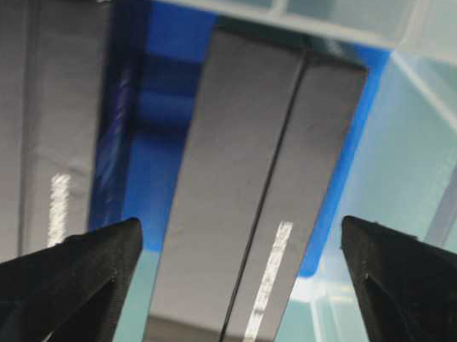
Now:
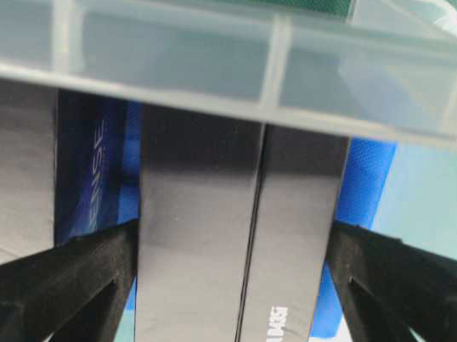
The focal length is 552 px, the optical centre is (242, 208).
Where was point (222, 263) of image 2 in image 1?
[238, 173]
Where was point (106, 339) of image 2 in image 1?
on the gripper
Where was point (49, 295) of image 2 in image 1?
on the gripper
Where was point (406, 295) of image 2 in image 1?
on the gripper
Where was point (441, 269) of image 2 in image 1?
on the gripper
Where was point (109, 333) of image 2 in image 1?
on the gripper
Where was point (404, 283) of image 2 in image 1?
on the gripper
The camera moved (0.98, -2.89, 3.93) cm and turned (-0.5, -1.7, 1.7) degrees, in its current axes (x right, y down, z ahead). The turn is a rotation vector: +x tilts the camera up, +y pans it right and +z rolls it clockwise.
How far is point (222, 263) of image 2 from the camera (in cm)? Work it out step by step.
Same point in image 1: (238, 173)
Lens distortion: small
With the camera's turn undone = (238, 173) rotated by (0.5, 1.7, -1.7) degrees = (253, 168)
Parallax in y = 168 - 263 = -95 px
Pixels from centre = 168 - 208 = -40 px
Depth = (focal length * move down - pixels from centre * move ahead) / parallax = (552 * (-2.89) - (-40) * 3.93) / (-95) = (-1595.28 - (-157.2)) / (-95) = -1438.08 / (-95) = 15.1 cm
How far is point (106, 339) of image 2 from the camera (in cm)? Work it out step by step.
Same point in image 1: it moves with the camera, so can't triangulate
Depth ≈ 13.5 cm
